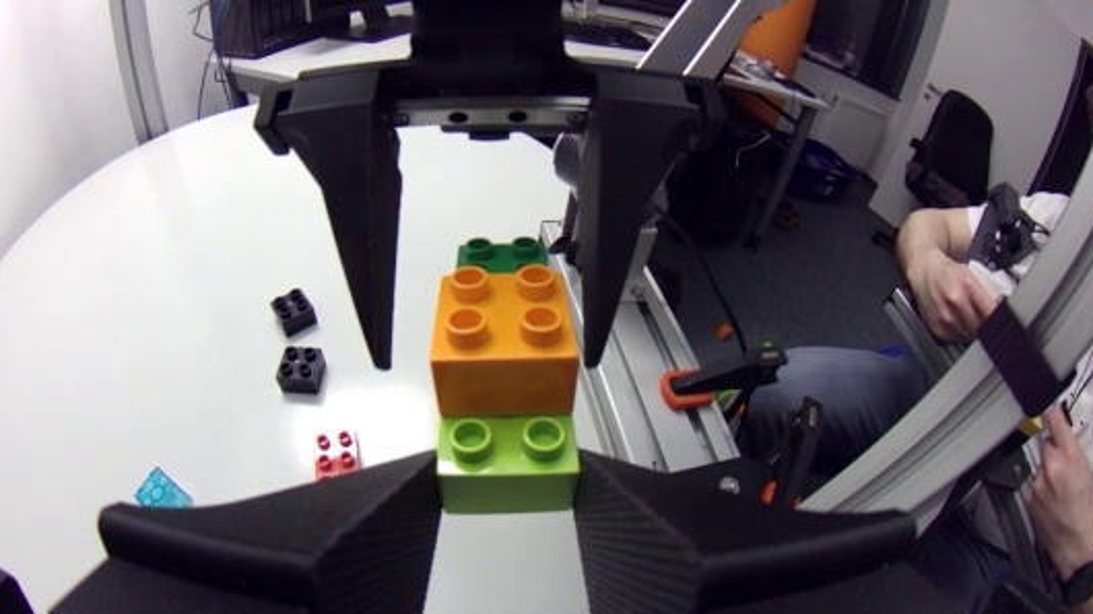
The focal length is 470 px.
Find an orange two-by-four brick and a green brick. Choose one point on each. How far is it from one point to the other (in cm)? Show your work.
Orange two-by-four brick: at (506, 359), depth ≈ 10.3 cm
Green brick: at (510, 462), depth ≈ 10.4 cm
Difference in the image plane ≈ 2.4 cm
Depth difference = 10.4 − 10.3 = 0.1 cm
Straight-line distance = √(difference in the image plane² + depth difference²) = √(2.4² + 0.1²) = 2.4 cm
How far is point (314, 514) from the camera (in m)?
0.06
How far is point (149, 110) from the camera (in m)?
0.63
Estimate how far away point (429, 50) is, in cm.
12.5
